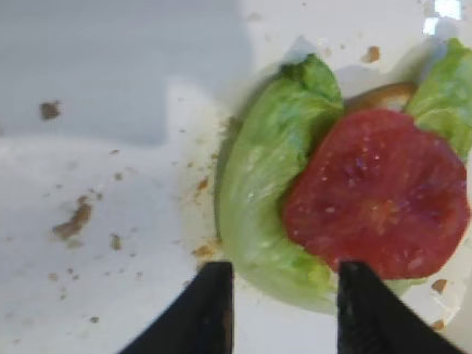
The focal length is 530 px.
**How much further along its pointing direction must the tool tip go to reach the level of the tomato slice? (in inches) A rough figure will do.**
It's 3 inches.

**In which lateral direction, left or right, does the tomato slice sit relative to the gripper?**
Pretty sure it's right.

